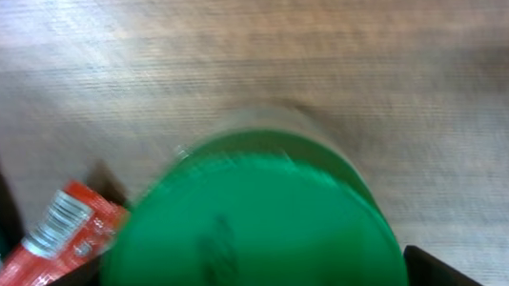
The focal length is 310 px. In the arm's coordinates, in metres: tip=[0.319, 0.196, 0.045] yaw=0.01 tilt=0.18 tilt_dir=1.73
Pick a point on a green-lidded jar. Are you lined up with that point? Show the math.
Green-lidded jar: pixel (255, 238)
Going straight down, the gripper lands at: (266, 260)
Error right in the picture ~ -0.002 m
Error up in the picture ~ 0.022 m
Picture right, in the arm's axes = (cos(yaw), sin(yaw)) = (cos(0.01), sin(0.01)) = (1.000, 0.010)
Picture up, in the arm's axes = (-sin(yaw), cos(yaw)) = (-0.010, 1.000)
Move = error right * picture right + error up * picture up = -0.002 * (1.000, 0.010) + 0.022 * (-0.010, 1.000) = (-0.002, 0.022) m
Goal = tip + move = (0.319, 0.196) + (-0.002, 0.022) = (0.317, 0.218) m
Length of the move = sqrt((-0.002)**2 + 0.022**2) = 0.022 m
Lined up (within 0.02 m)? 0.022 >= 0.02, so no
